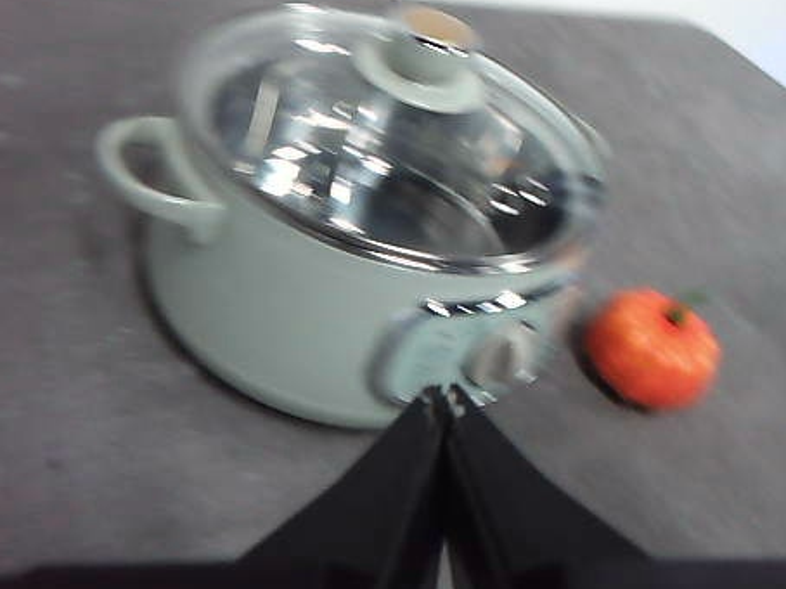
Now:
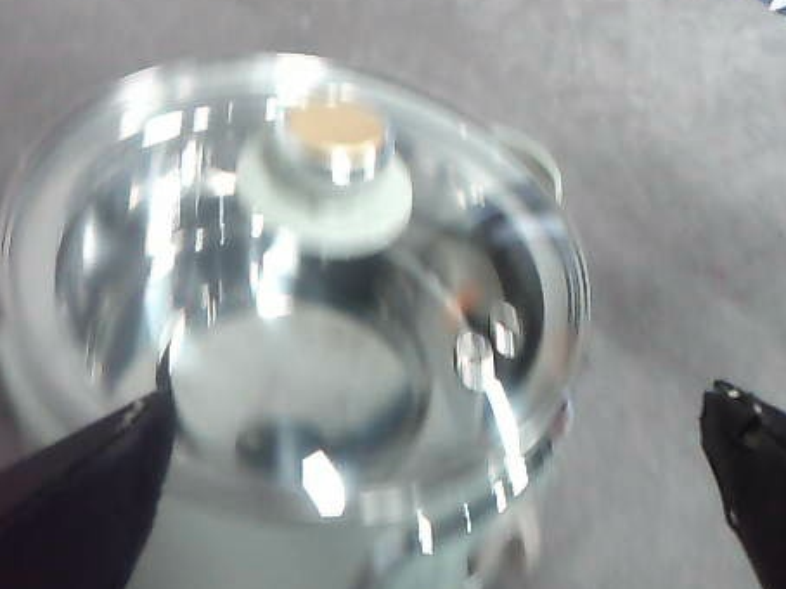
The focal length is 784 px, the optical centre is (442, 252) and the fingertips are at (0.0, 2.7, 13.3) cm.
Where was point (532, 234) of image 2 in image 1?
[568, 170]
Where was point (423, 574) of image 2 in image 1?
[431, 345]
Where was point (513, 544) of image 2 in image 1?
[506, 349]
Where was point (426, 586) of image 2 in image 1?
[431, 361]
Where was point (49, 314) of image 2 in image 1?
[205, 109]
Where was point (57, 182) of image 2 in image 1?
[229, 43]
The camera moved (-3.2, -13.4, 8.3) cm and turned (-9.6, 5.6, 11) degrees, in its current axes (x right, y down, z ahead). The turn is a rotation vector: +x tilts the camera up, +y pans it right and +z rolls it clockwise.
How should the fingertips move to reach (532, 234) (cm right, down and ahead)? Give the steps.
Same point in image 1: (568, 170)
Lens distortion: small
With the camera's turn undone = (568, 170) rotated by (9.6, -5.6, -11) degrees = (462, 20)
Disparity in y = 20 - 234 = -214 px
Pixels from centre = 20 - 252 = -232 px
Depth = (focal length * move down - pixels from centre * move ahead) / disparity = (784 * (-13.4) - (-232) * 8.3) / (-214) = (-10505.6 - (-1925.6)) / (-214) = -8580 / (-214) = 40.1 cm
Right of the camera = (x - centre x) * depth / focal length = (532 - 442) * 40.1 / 784 = 4.6 cm
Down from the camera = (y - centre y) * depth / focal length = (234 - 252) * 40.1 / 784 = -0.9 cm
Offset = (right, down, depth) - fingertips = (4.6, -0.9, 40.1) - (0.0, 2.7, 13.3) = (4.6, -3.6, 26.8) cm
Is that point where the fingertips would close? no
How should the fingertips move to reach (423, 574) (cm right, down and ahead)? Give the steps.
Same point in image 1: (431, 345)
Lens distortion: small
With the camera's turn undone = (431, 345) rotated by (9.6, -5.6, -11) degrees = (360, 222)
Disparity in y = 222 - 574 = -352 px
Pixels from centre = 222 - 252 = -30 px
Depth = (focal length * move down - pixels from centre * move ahead) / disparity = (784 * (-13.4) - (-30) * 8.3) / (-352) = (-10505.6 - (-249)) / (-352) = -10256.6 / (-352) = 29.1 cm
Right of the camera = (x - centre x) * depth / focal length = (423 - 442) * 29.1 / 784 = -0.7 cm
Down from the camera = (y - centre y) * depth / focal length = (574 - 252) * 29.1 / 784 = 12.0 cm
Offset = (right, down, depth) - fingertips = (-0.7, 12.0, 29.1) - (0.0, 2.7, 13.3) = (-0.7, 9.3, 15.8) cm
Is that point where the fingertips would close? no
